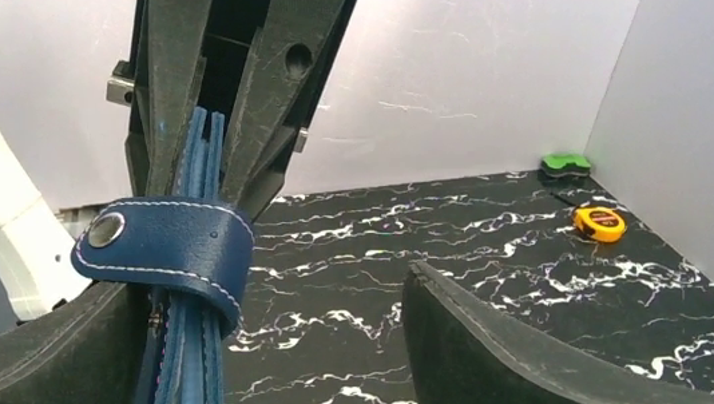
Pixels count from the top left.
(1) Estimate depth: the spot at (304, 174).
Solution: Approx. 87 centimeters.
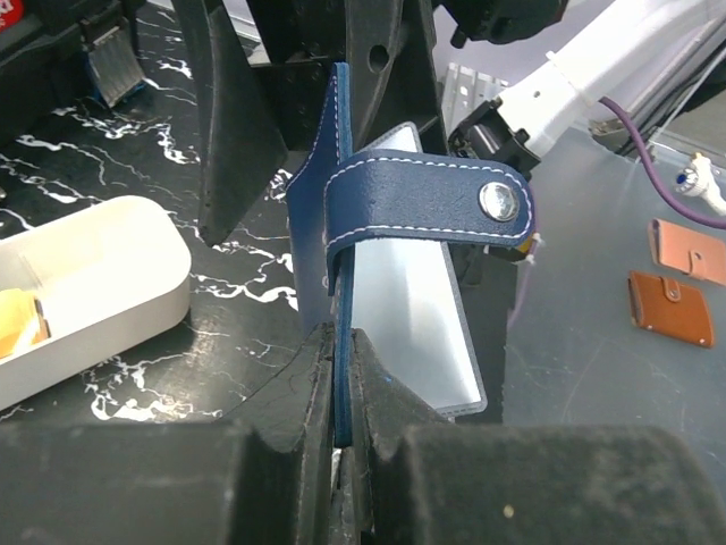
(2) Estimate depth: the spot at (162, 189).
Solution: Approx. 53 centimeters.
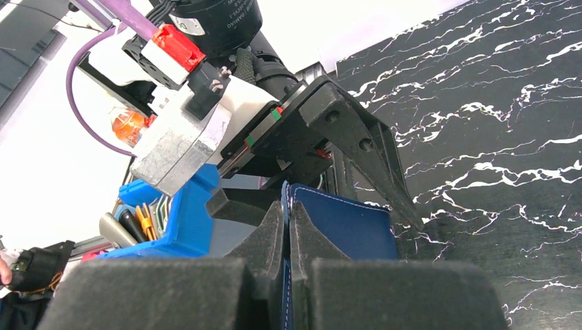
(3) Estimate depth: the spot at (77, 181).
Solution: Approx. 200 centimeters.
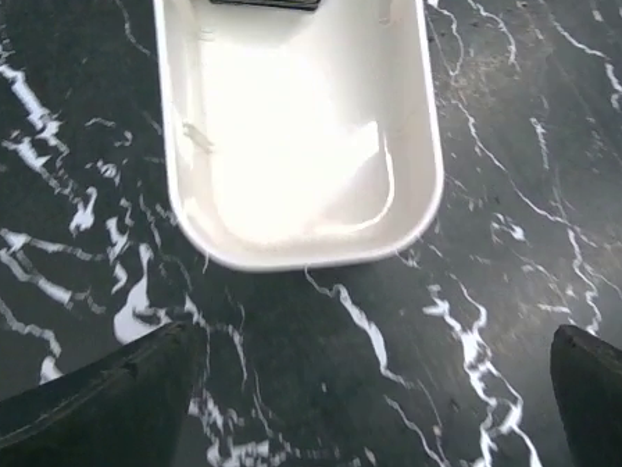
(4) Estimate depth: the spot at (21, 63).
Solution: Approx. 31 centimeters.
